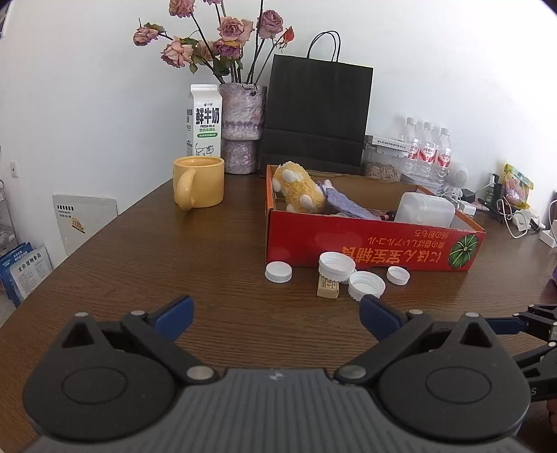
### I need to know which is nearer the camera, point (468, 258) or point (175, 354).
point (175, 354)

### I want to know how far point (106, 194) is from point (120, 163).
15.5 cm

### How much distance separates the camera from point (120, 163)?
79.0 cm

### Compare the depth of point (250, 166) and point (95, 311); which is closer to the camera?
point (95, 311)

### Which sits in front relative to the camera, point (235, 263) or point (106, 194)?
point (235, 263)

